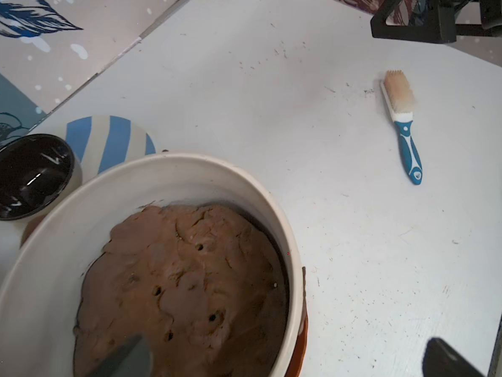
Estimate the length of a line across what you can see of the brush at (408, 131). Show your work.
True size: about 18.1 cm
Endpoints: (391, 70), (421, 178)
Size in the image = sqrt((421 - 391)^2 + (178 - 70)^2) = 112 px
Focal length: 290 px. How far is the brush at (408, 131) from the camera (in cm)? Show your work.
Distance = focal length * true size / size in the image = 290 * 18.1 / 112 = 46.9 cm
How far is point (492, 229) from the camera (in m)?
0.392
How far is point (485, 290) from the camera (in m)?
0.358
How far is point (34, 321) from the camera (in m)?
0.204
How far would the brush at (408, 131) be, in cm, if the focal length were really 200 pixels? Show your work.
Distance = focal length * true size / size in the image = 200 * 18.1 / 112 = 32.3 cm
